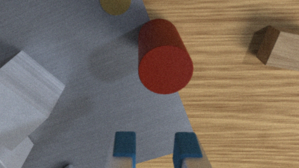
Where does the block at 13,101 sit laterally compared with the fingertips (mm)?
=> 95 mm left to line up with the block at 13,101.
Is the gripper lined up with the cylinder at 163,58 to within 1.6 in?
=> yes
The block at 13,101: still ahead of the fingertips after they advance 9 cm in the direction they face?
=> no
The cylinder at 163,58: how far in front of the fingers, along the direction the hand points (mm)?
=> Close to 38 mm.
